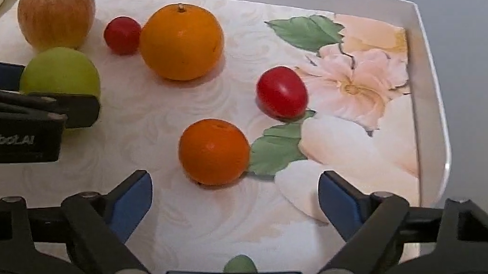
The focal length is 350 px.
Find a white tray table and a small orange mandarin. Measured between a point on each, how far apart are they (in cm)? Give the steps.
White tray table: at (433, 96), depth ~ 18.7 cm
Small orange mandarin: at (214, 151), depth ~ 16.9 cm
Offset in the image plane ~ 13.2 cm
Depth offset = 18.7 - 16.9 = 1.8 cm
Distance = sqrt(offset in the image plane**2 + depth offset**2) = sqrt(13.2**2 + 1.8**2) = 13.3 cm
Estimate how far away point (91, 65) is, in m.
0.207
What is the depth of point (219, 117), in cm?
22.6
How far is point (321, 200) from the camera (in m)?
0.132
